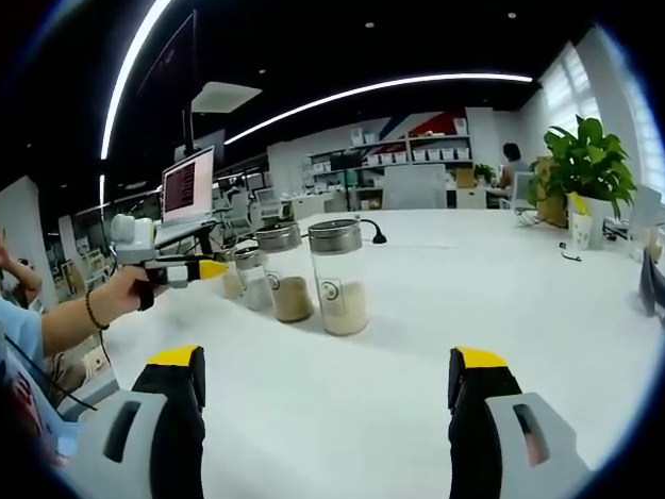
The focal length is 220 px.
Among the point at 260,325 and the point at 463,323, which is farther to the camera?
the point at 260,325

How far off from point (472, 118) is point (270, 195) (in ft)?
15.01

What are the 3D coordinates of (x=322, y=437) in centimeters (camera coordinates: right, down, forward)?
(-0.6, 13.7, 12.0)

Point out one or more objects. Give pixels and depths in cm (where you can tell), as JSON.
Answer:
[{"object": "white table", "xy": [416, 346], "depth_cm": 20.5}, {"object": "potted plant", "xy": [584, 165]}, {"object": "monitor", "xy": [188, 182], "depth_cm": 64.7}]

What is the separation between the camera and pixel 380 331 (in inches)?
9.45

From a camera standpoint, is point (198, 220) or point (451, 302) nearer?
point (451, 302)

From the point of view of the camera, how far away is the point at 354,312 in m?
0.23

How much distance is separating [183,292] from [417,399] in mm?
481

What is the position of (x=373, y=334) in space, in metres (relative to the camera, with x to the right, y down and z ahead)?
(0.047, 0.096, 0.237)

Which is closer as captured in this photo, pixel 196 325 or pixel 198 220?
pixel 196 325

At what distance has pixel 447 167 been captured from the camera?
4130 mm

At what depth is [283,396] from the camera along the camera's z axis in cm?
16.3

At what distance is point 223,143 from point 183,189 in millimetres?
1283

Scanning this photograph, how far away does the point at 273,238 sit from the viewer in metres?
0.25

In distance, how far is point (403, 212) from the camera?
1.02 metres

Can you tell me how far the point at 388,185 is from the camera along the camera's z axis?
5.073 feet

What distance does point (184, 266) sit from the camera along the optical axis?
0.27m

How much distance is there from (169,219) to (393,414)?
91.1 centimetres
